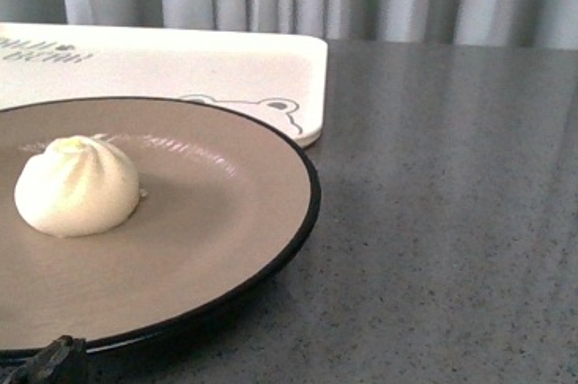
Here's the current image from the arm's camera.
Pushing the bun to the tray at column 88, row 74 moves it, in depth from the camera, farther
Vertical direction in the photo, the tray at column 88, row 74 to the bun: down.
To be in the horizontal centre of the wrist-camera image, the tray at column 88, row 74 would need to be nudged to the right.
